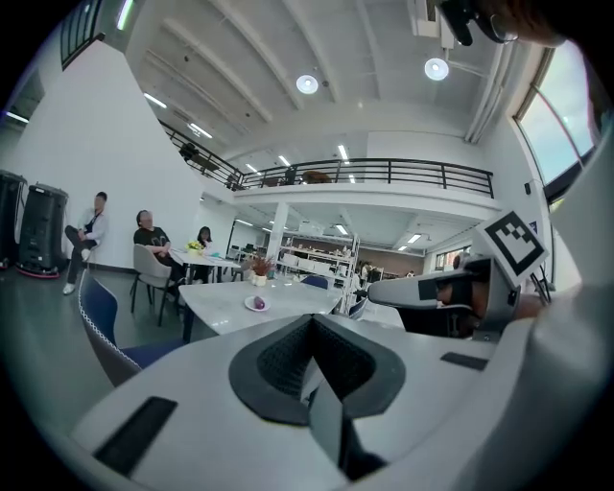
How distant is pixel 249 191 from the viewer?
15.223ft

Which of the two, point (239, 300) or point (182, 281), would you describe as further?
point (182, 281)

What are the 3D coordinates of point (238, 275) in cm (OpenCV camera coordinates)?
(-112.4, 49.2, 214.4)

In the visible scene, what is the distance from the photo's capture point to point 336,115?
4.09m

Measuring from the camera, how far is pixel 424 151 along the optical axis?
290.3 cm

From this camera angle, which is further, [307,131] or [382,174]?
[307,131]

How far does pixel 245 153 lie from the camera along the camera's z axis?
6010mm

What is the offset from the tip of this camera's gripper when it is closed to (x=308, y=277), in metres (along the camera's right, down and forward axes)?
(-0.019, 0.352, 1.645)

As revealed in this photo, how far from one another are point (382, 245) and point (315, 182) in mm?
5025

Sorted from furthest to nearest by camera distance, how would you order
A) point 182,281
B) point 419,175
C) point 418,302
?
1. point 419,175
2. point 182,281
3. point 418,302

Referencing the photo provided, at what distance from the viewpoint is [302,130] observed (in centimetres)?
465.2

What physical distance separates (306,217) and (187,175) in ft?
14.74

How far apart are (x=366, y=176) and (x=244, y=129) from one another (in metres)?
6.39

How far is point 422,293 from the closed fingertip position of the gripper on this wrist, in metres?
0.10

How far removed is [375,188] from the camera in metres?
2.94

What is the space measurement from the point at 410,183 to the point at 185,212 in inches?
204.85

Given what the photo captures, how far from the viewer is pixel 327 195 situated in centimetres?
347.5

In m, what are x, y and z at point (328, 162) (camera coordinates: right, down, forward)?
(0.562, -2.412, 3.905)

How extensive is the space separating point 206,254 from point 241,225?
5.96 m

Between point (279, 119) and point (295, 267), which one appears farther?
point (279, 119)

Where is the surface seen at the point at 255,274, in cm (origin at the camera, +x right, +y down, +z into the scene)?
(-41.9, 23.5, 108.3)

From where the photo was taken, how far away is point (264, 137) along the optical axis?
5.43 metres

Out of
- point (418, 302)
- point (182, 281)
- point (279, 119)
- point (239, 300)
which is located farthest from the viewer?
point (279, 119)

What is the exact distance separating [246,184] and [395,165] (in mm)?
5623

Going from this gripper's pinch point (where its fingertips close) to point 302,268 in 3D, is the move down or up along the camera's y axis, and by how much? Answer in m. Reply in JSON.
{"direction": "down", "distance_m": 0.546}

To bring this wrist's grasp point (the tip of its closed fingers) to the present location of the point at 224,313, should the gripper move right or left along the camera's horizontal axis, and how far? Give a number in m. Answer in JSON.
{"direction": "left", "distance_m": 0.370}

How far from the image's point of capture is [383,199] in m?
2.90
